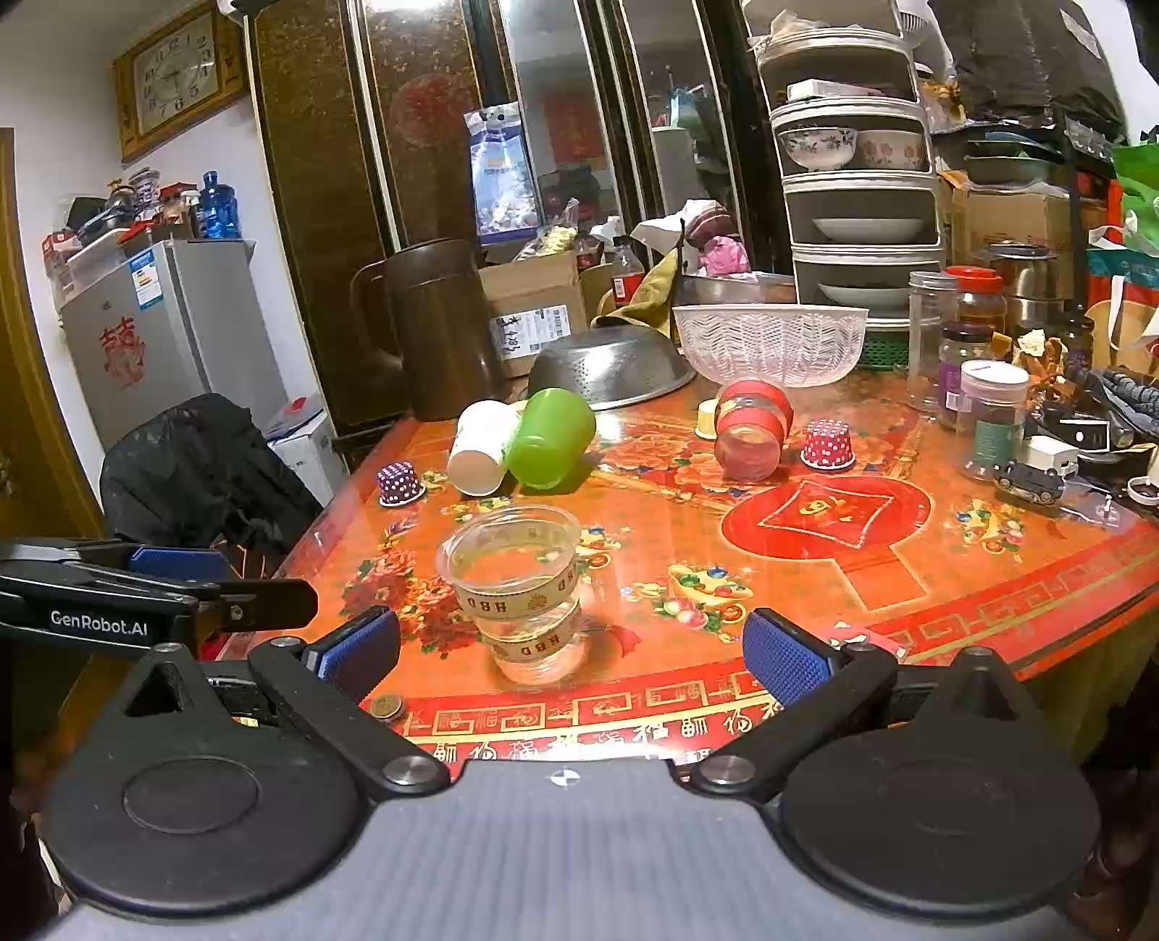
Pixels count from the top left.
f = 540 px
With depth measured from the camera, does `depth(the white paper cup @ (477, 465)) < depth(the brown pitcher)` hold?
Answer:
Yes
Would the white paper cup @ (477, 465) need a longer hook than the brown pitcher to pull it in to the camera?
Answer:
No
If you covered the right half of this photo with your hand, would most of the white basket @ (782, 344) still be visible?
Answer:
No
